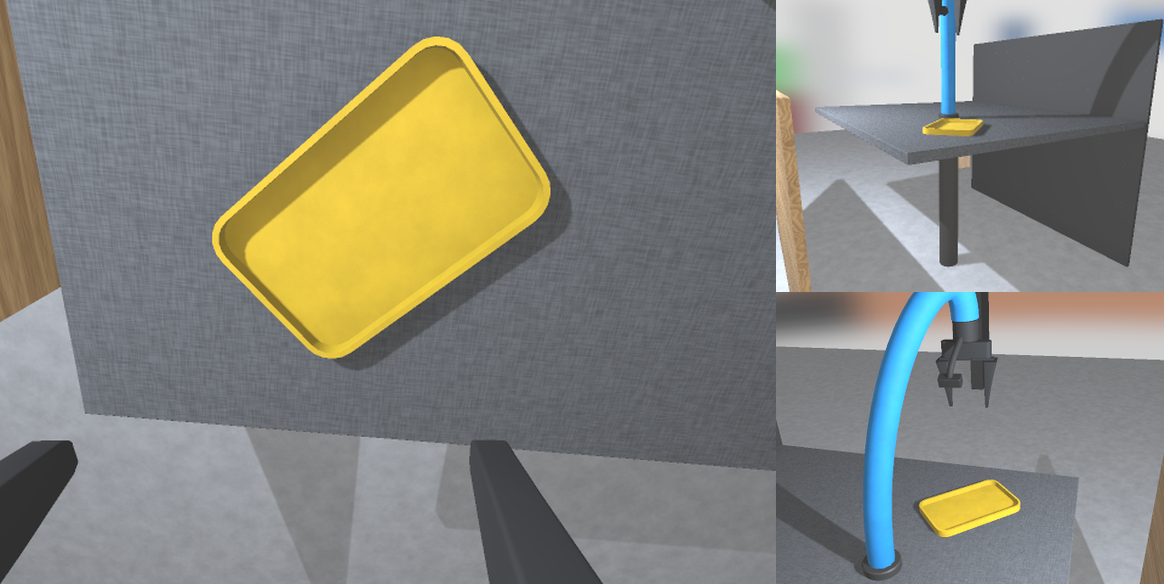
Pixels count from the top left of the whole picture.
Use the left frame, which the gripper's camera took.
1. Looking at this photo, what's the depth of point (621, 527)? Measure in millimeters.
That's 1510 millimeters.
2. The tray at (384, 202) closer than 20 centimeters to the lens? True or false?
false
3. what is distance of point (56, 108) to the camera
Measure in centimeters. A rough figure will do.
Point (56, 108) sits about 36 centimeters away.
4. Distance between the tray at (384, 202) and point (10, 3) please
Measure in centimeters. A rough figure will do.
Straight line: 31 centimeters.
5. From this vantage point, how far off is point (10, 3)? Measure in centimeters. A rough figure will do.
It's about 33 centimeters away.
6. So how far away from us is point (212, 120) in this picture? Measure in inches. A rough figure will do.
That's 14 inches.
